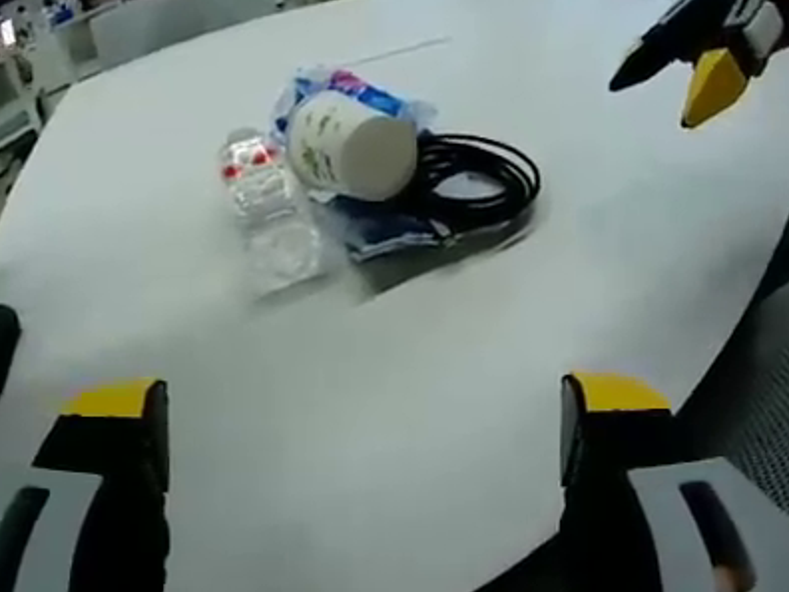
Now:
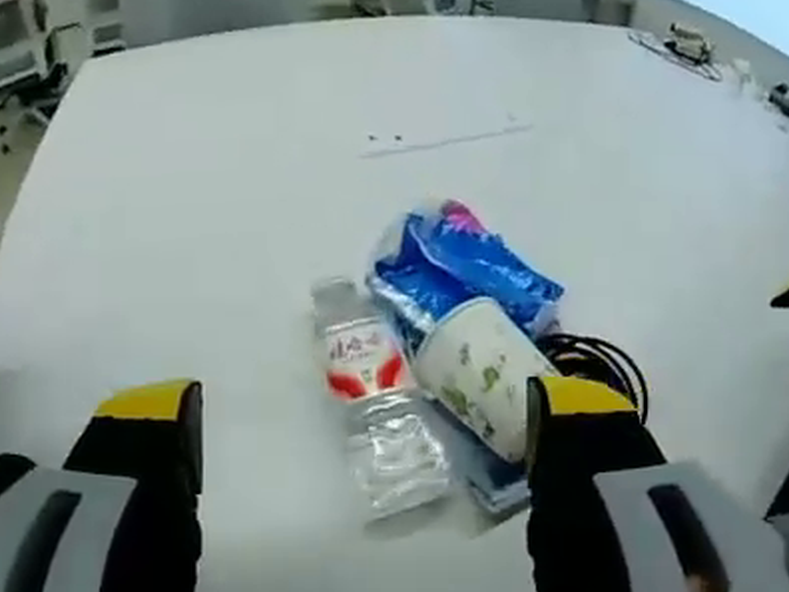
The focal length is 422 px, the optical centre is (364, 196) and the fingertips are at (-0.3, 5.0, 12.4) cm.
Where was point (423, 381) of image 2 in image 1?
[293, 163]
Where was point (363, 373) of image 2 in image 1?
[243, 160]
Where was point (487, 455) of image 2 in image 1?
[362, 221]
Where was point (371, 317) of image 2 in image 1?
[258, 136]
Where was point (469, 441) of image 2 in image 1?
[343, 215]
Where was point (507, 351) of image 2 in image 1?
[337, 106]
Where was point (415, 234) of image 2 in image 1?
[303, 91]
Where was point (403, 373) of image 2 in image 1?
[276, 158]
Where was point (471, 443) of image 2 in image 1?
[345, 217]
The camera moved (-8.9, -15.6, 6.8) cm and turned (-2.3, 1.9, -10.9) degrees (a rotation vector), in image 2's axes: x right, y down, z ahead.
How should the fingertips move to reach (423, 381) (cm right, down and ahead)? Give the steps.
Match in image 1: (293, 163)
Lens distortion: small
Without the rotation = (293, 163) rotated by (2.3, -1.9, 10.9) degrees = (287, 131)
Shift in y = 131 - 381 = -250 px
Pixels from centre = 131 - 196 = -65 px
Depth = (focal length * move down - pixels from centre * move ahead) / shift = (422 * (-15.6) - (-65) * 6.8) / (-250) = (-6583.2 - (-442)) / (-250) = -6141.2 / (-250) = 24.6 cm
Right of the camera ~ 3.7 cm
Down from the camera ~ 11.7 cm
From the fingertips = (right, down, depth) - fingertips = (3.7, 11.7, 24.6) - (-0.3, 5.0, 12.4) = (4.0, 6.7, 12.2) cm
Would closing now pinch that exact spot? no
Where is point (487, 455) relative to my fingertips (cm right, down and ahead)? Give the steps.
Match in image 1: (362, 221)
Lens distortion: too large to triangulate
Depth by eye ~ 21.6 cm
Right of the camera ~ 7.5 cm
Down from the camera ~ 15.9 cm
From the fingertips = (right, down, depth) - fingertips = (7.5, 15.9, 21.6) - (-0.3, 5.0, 12.4) = (7.8, 10.9, 9.2) cm
Would closing now pinch that exact spot? no
